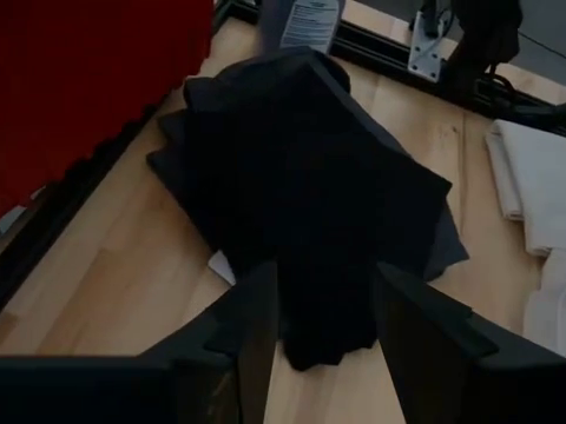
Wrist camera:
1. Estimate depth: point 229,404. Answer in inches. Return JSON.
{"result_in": 2.2}
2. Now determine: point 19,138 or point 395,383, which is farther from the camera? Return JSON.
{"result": "point 19,138"}
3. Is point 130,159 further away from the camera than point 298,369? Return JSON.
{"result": true}
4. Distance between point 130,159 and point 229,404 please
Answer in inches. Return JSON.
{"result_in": 15.5}
